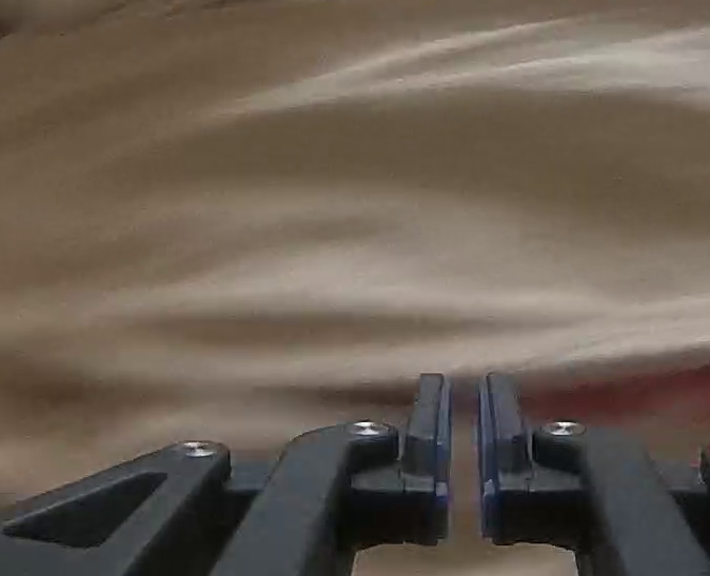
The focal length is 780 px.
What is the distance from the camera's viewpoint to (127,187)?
0.28m

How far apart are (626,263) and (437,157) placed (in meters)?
0.07

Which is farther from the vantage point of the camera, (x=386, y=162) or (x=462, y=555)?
(x=386, y=162)

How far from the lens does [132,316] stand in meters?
0.25

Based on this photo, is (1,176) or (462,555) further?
(1,176)

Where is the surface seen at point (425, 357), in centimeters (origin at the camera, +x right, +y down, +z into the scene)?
(1.9, 1.9, 21.3)

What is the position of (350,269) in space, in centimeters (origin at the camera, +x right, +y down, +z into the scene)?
(-0.1, -0.6, 23.8)

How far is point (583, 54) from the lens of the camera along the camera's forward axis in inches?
10.62

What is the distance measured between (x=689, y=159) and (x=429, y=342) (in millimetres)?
93

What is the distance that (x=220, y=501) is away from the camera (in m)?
0.09

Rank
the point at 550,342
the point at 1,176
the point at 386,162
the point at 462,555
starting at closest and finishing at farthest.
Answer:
the point at 462,555 → the point at 550,342 → the point at 386,162 → the point at 1,176

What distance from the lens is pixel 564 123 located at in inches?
9.14

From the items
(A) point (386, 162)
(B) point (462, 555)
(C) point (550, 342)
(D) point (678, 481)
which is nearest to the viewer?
(D) point (678, 481)

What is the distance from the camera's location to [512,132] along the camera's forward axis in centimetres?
23.7

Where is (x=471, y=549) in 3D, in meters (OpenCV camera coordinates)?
(0.024, 0.058, 0.166)

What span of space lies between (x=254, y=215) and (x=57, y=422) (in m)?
0.09

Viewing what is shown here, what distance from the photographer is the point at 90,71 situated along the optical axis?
34.8 centimetres

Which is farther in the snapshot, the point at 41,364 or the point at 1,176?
the point at 1,176

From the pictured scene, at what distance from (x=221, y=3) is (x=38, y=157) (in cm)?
12.6

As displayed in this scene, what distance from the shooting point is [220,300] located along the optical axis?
0.792ft

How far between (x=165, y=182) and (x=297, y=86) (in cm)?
6.5

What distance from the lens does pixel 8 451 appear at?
225mm
